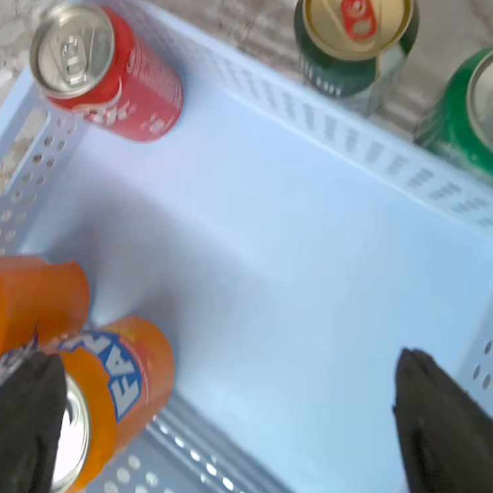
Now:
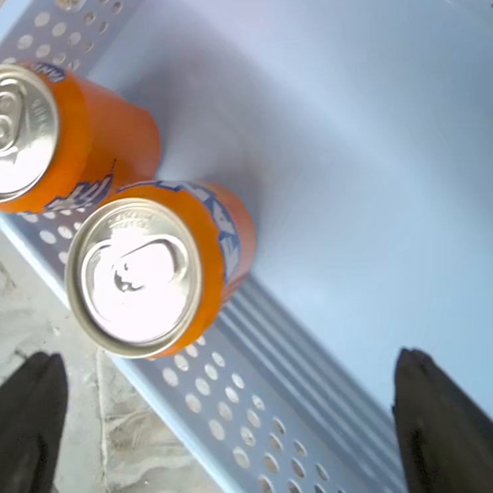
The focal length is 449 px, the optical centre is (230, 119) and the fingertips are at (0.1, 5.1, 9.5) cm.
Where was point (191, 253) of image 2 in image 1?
[81, 404]
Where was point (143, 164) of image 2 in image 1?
[76, 309]
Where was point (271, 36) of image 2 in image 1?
[171, 180]
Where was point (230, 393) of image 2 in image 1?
out of view
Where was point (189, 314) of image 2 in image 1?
[84, 456]
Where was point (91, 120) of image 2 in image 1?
[8, 300]
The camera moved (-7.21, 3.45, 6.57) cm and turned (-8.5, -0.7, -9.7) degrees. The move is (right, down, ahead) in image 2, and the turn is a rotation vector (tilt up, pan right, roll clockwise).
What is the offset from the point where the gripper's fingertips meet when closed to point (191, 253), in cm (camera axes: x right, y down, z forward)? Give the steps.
In image 1: (81, 404)
Lens distortion: small
With the camera's turn undone = (81, 404) rotated by (8.5, 0.7, 9.7) degrees = (61, 292)
Disparity in x = 61 - 191 = -130 px
Pixels from centre = 61 - 230 = -169 px
Depth = (focal length · move right - pixels from centre · move ahead) / disparity = (449 · (-7.21) - (-169) · 6.57) / (-130) = (-3237.29 - (-1110.33)) / (-130) = -2126.96 / (-130) = 16.4 cm
Right of the camera ≈ -1.4 cm
Down from the camera ≈ 4.6 cm
From the fingertips = (right, down, depth) - fingertips = (-1.4, 4.6, 16.4) - (0.1, 5.1, 9.5) = (-1.5, -0.5, 6.9) cm
If I closed now, would that point be between the fingertips? no
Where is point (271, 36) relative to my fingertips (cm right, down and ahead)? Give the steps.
In image 1: (171, 180)
Lens distortion: small
With the camera's turn undone = (171, 180) rotated by (8.5, 0.7, 9.7) degrees = (173, 103)
Disparity in x = 173 - 271 = -98 px
Pixels from centre = 173 - 230 = -57 px
Depth = (focal length · move right - pixels from centre · move ahead) / disparity = (449 · (-7.21) - (-57) · 6.57) / (-98) = (-3237.29 - (-374.49)) / (-98) = -2862.8 / (-98) = 29.2 cm
Right of the camera ≈ 2.7 cm
Down from the camera ≈ -5.1 cm
From the fingertips = (right, down, depth) - fingertips = (2.7, -5.1, 29.2) - (0.1, 5.1, 9.5) = (2.6, -10.2, 19.7) cm
If I closed now, would that point be between the fingertips? no
